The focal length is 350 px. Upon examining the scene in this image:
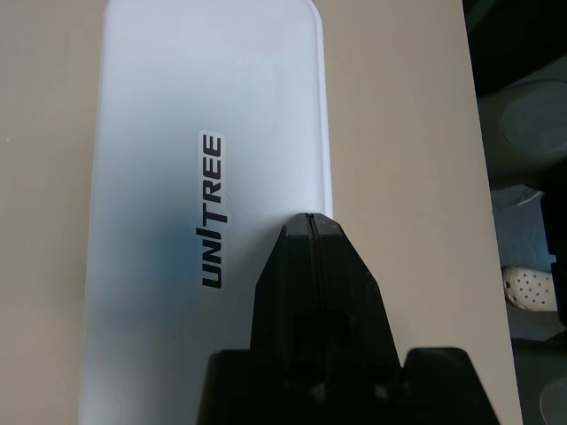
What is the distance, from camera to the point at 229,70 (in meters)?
0.134

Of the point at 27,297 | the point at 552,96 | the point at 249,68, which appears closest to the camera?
the point at 27,297

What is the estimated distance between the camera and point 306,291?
0.080m

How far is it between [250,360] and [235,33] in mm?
125

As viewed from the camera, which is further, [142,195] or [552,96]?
[552,96]

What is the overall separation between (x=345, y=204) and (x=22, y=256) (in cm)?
11.8

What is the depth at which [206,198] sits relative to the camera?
0.122 m

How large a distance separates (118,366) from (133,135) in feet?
0.250

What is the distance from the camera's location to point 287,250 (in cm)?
9.4

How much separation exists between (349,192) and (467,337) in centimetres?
8.1

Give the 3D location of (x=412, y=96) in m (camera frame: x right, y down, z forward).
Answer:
(0.062, -0.056, 0.166)

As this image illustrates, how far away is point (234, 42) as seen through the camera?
0.451ft

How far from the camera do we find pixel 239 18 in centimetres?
14.1

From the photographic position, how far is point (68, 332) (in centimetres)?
11.5

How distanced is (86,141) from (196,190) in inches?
1.72

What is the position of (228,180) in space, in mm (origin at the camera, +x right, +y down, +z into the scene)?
(-20, -12, 125)

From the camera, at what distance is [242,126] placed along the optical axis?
5.14 inches

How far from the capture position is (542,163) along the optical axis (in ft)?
1.013

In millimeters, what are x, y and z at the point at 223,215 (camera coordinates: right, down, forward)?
(-21, 1, 122)

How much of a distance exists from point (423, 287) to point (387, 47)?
11.5cm

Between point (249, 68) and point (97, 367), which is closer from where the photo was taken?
point (97, 367)

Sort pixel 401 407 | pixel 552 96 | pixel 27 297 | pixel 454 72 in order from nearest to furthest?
pixel 401 407 < pixel 27 297 < pixel 454 72 < pixel 552 96

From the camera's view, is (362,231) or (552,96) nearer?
(362,231)
